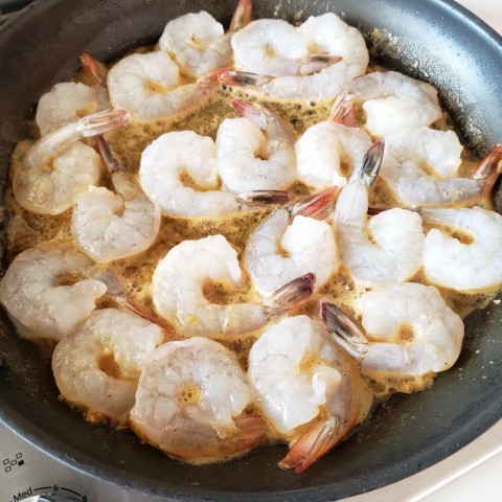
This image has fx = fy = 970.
> check: width of the shrimp at (190, 295) < 3 cm? Answer yes or no.
no
> How wide is the shrimp tail at (313, 445) from the gripper's point of view? Give it in cm.
1.2 cm
> Could you tell me how long the shrimp at (190, 295) is in the real world? Give it in cm.
6.9 cm
> Distance, the shrimp at (190, 295) to the shrimp tail at (313, 445)? Give it in cm.
8.8 cm
> What's the physical length of the shrimp tail at (313, 445)? Give it in cm.
3.1 cm
